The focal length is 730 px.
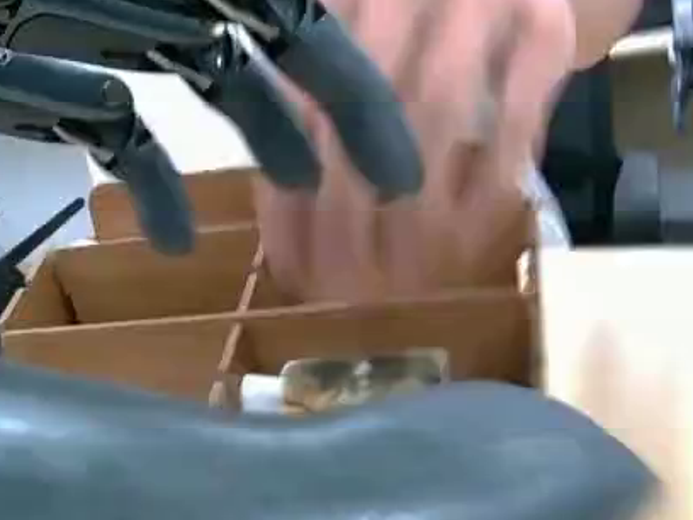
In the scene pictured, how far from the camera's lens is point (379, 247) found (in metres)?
0.26

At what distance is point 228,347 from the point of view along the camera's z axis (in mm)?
253

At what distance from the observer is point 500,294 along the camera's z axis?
25.0 centimetres

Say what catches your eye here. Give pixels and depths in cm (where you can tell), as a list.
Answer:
- card (364, 374)
- box (371, 327): 25.9 cm

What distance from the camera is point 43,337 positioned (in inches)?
10.80

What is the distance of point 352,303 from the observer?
0.27 meters

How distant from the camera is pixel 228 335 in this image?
257 mm
